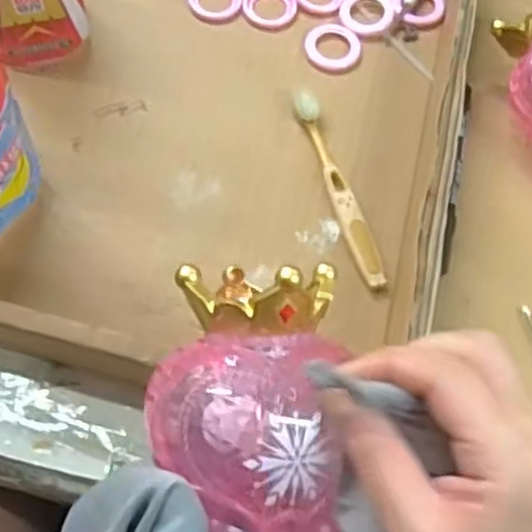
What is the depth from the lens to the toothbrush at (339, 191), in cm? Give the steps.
Opposite edges: (298, 93), (381, 294)
Physical span across the line of sight ≈ 13.2 cm
Apparent span = √((381 - 298)² + (294 - 93)²) = 217 px
Focal length ≈ 760 px
Depth = focal length × physical span / apparent span = 760 × 13.2 / 217 = 46.2 cm
